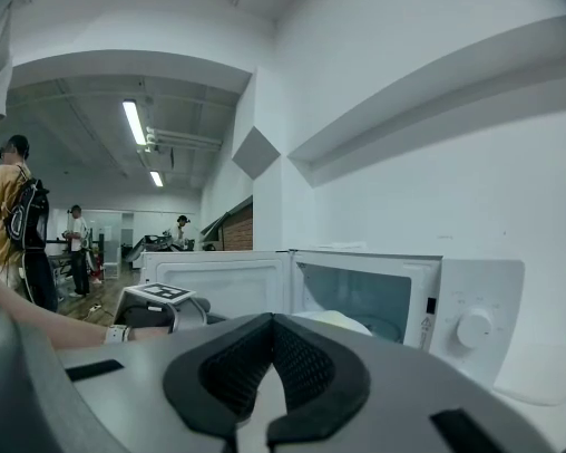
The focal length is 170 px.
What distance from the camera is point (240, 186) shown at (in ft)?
5.595

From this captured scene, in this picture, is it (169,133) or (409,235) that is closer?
(409,235)

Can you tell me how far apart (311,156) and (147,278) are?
34.17 inches

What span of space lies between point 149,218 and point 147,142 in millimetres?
3092

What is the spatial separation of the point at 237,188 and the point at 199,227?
408.7 centimetres

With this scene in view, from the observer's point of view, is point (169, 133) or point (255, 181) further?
point (169, 133)

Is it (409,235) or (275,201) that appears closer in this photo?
(409,235)

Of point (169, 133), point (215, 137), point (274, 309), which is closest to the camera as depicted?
point (274, 309)

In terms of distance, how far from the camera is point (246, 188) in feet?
5.049

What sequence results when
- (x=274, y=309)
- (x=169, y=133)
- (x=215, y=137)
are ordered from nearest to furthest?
(x=274, y=309) < (x=169, y=133) < (x=215, y=137)

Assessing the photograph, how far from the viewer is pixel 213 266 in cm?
35.4

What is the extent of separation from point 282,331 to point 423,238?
567mm

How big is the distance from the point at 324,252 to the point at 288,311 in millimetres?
201

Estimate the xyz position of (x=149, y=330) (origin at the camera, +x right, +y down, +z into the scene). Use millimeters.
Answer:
(-131, 102, 121)

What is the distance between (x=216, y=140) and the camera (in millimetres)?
2879

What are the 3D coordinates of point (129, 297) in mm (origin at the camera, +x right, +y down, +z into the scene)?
(-163, 74, 132)

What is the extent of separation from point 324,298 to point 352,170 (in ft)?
1.762

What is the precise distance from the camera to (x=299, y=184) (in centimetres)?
87.5

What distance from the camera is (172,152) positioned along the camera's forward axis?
3.185 m

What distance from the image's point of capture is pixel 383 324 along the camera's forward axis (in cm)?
38.1

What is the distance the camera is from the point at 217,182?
9.432 ft

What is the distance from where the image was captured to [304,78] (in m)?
0.723

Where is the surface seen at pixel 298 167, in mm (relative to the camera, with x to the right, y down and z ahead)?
(81, -315, 881)
